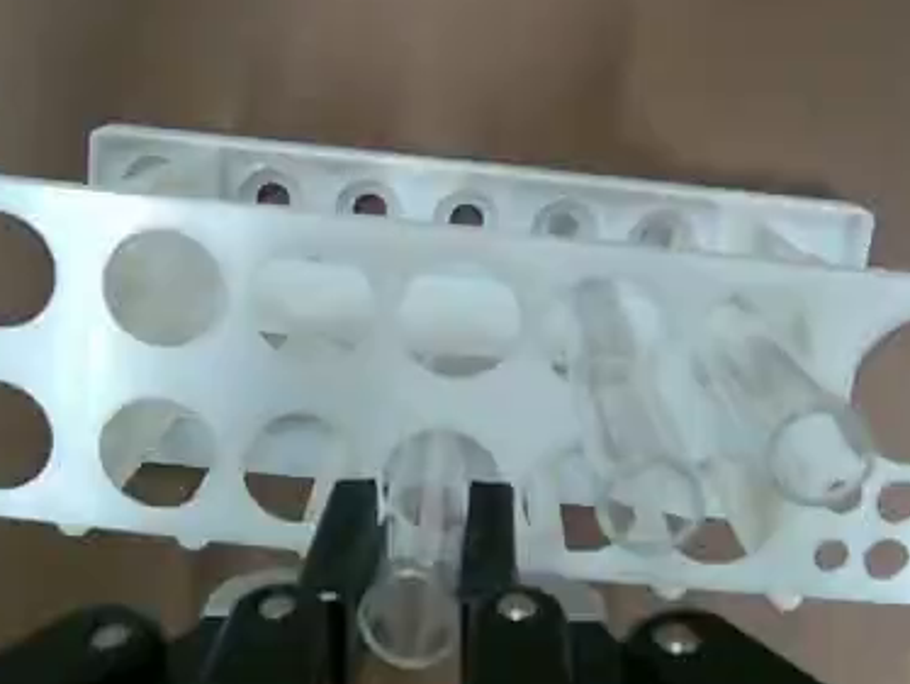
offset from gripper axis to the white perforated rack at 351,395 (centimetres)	1.6 left and 1.6 up
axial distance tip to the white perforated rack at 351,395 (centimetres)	2.4
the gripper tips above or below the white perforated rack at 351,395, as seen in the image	below
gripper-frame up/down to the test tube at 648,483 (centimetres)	0.1 up
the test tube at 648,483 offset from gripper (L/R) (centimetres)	4.0 right
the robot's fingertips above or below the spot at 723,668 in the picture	above
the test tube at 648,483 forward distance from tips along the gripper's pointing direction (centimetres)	1.9
